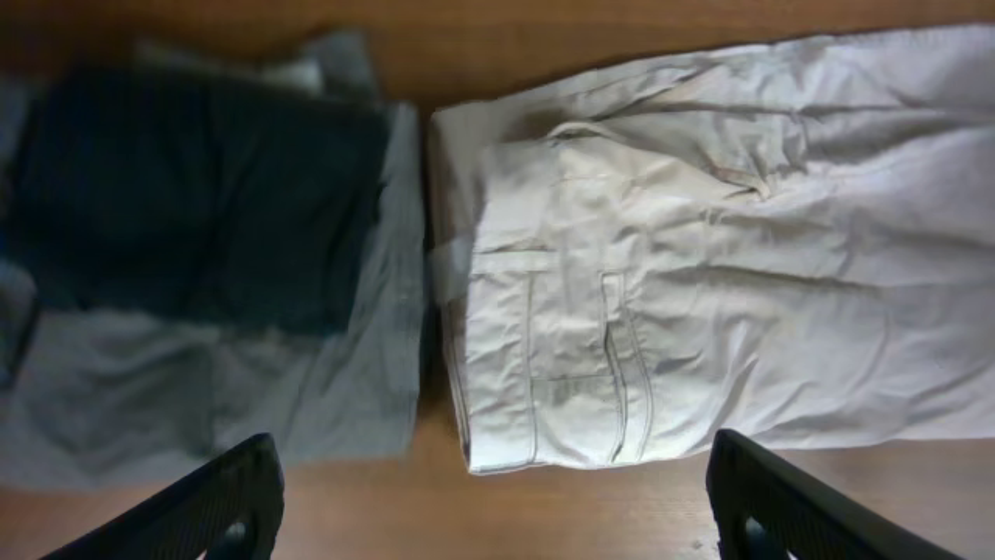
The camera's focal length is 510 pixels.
Q: Say how the jaws should travel, in their own frame, to arrive at the dark garment located at (198, 179). Give it in centimetres.
A: 15.7 left, then 0.4 up, then 18.8 forward
Q: For the grey garment located at (146, 391), what's the left/right correction for the gripper in centimetres?
A: 19.9 left
Q: In the approach direction, what's the distance between the fingertips and the grey garment located at (146, 391) in centimetres? Digits only.
A: 15.6
